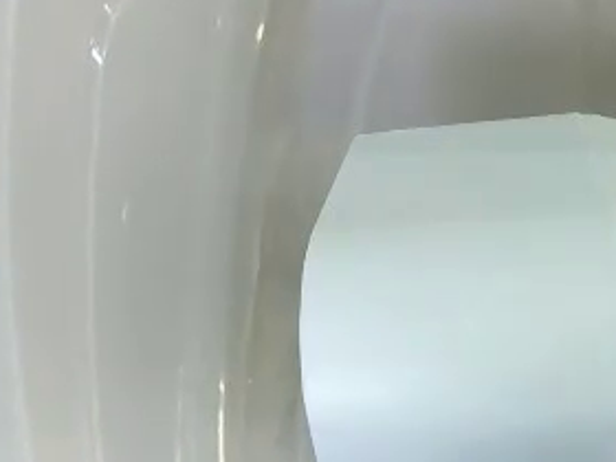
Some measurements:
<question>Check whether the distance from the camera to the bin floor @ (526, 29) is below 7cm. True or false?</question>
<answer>False</answer>
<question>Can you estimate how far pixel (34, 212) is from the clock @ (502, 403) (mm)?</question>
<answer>About 184mm</answer>
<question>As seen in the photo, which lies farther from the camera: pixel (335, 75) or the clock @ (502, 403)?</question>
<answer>Pixel (335, 75)</answer>
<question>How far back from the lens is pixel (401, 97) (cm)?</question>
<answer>About 19.0cm</answer>
